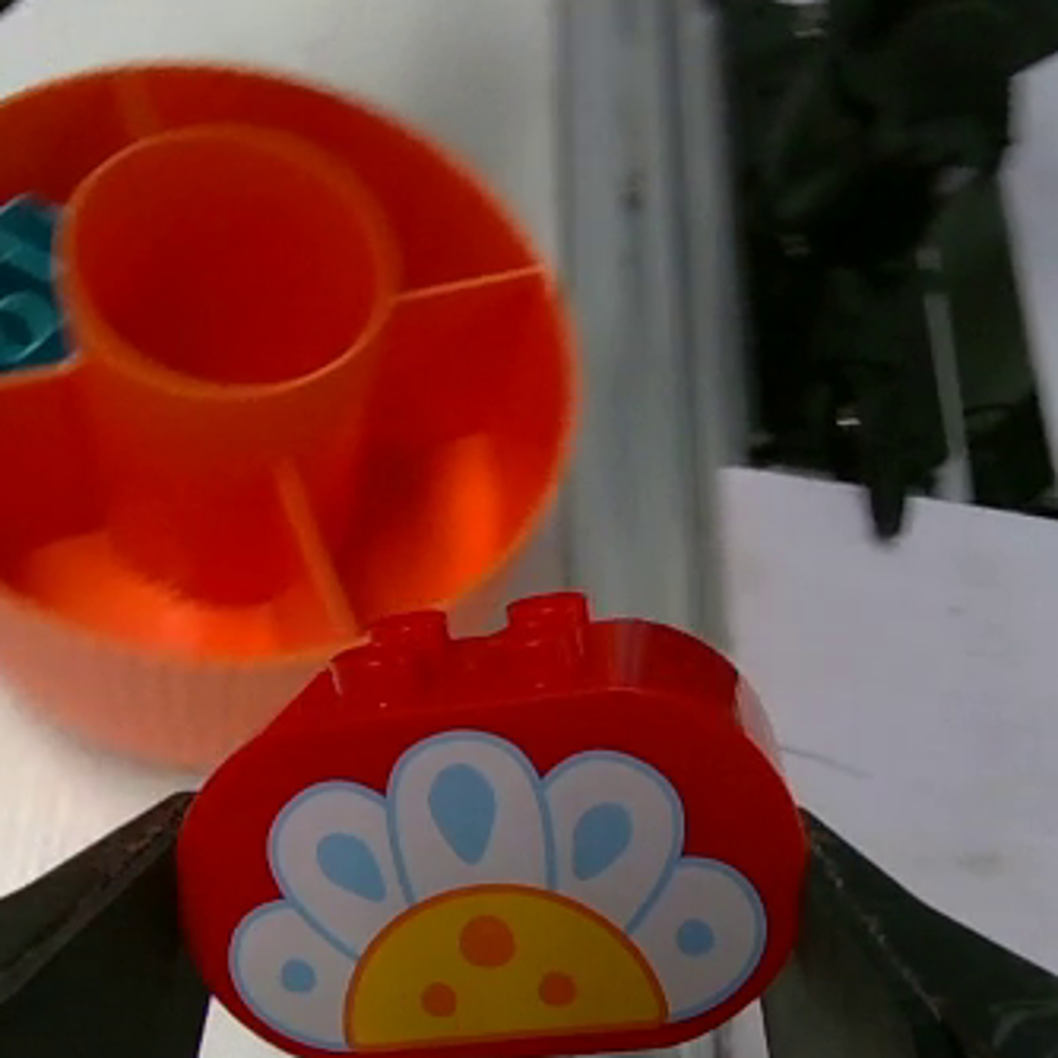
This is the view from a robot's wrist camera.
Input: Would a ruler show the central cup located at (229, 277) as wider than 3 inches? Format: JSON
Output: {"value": false}
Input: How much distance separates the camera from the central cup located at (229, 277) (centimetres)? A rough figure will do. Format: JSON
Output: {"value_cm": 27}
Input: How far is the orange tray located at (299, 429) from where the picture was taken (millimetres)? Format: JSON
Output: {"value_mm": 243}
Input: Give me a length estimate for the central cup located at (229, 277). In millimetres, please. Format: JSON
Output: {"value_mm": 106}
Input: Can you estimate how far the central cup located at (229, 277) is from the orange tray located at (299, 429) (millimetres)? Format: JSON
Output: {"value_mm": 56}
